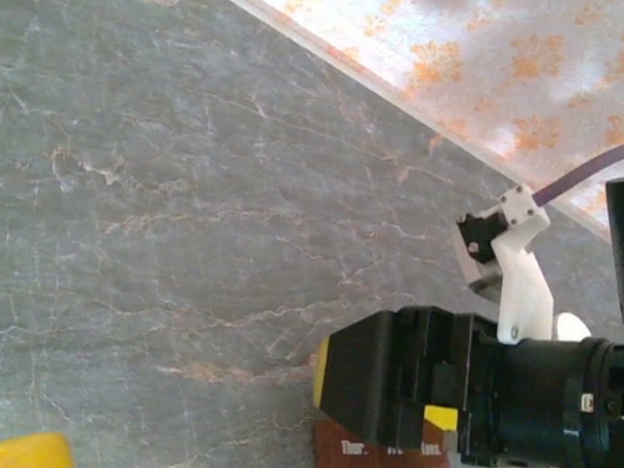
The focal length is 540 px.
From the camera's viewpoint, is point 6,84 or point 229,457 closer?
point 229,457

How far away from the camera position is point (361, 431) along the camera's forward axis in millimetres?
234

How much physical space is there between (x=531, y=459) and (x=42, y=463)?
0.205m

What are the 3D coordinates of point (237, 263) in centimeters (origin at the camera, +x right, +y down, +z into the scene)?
(-4.6, 1.9, 33.8)

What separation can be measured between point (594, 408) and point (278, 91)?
1.063ft

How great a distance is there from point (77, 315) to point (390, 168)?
28.6 centimetres

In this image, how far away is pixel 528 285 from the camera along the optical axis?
0.843 ft

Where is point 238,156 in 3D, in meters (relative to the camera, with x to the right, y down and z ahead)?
(-0.050, -0.054, 0.381)

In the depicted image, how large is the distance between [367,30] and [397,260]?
0.229 meters

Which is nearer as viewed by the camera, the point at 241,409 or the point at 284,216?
the point at 241,409

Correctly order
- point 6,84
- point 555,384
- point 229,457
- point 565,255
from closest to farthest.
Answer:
point 555,384 → point 229,457 → point 6,84 → point 565,255

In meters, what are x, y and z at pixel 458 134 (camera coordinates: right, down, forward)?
(0.152, -0.103, 0.558)

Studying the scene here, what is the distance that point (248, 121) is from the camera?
40.2 cm

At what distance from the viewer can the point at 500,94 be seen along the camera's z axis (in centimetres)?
54.3

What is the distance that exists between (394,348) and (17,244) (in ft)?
0.633

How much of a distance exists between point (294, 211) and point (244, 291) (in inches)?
3.09

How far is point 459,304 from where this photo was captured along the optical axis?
0.433 meters

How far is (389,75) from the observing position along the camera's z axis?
54.1cm

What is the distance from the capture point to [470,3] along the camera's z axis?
1.557 feet

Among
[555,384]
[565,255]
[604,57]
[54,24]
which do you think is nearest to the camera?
[555,384]

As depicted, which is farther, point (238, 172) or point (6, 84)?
point (238, 172)

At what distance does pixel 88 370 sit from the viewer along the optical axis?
0.264 meters

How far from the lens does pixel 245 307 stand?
326mm
